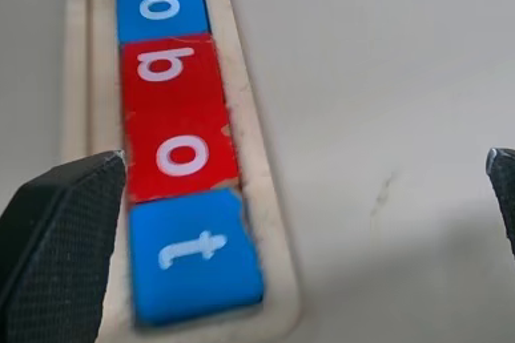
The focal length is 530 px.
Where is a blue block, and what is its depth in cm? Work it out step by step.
Location: (193, 258)
Edge pixels: (177, 197), (203, 316)
Size in the image = sqrt((203 - 177)^2 + (316 - 197)^2) = 122 px
Physical size: about 3.1 cm
Depth = focal length * physical size / size in the image = 530 * 3.1 / 122 = 13.5 cm
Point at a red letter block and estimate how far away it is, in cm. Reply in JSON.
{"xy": [178, 146], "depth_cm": 15.2}
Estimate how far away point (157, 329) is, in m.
0.128
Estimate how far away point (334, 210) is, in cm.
14.8
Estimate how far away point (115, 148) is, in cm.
16.1
